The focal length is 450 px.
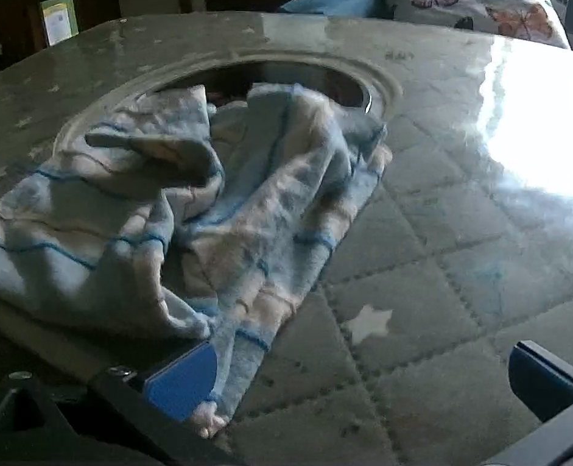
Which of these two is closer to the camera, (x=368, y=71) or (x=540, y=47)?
(x=368, y=71)

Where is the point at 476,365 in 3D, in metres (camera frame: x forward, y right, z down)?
(0.164, 0.074, 0.053)

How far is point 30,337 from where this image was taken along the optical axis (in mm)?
184

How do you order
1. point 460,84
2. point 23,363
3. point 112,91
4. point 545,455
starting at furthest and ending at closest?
1. point 112,91
2. point 460,84
3. point 23,363
4. point 545,455

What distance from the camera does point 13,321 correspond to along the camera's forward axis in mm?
188

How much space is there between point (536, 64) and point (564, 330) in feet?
1.299

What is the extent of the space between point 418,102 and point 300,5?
117.0 cm

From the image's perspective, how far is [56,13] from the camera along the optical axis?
12.675ft

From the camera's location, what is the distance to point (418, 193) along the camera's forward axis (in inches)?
10.14

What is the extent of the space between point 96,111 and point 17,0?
2.729 m

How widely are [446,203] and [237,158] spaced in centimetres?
12.1

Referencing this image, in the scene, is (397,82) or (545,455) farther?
(397,82)

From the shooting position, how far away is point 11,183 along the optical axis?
0.330 m

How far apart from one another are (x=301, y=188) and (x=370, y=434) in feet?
0.388

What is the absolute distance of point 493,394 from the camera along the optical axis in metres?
0.152

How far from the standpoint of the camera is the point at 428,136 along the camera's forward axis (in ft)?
1.022

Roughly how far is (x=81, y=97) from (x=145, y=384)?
0.464m

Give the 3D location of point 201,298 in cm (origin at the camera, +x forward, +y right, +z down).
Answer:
(18.4, -3.5, 2.7)

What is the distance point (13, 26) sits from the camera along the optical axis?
3.622 m

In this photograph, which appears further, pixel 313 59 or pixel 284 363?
pixel 313 59

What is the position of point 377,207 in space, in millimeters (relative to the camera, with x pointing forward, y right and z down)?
(251, 51, -14)

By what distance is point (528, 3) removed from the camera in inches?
49.61

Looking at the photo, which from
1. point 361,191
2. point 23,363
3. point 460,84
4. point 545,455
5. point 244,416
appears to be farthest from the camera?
point 460,84
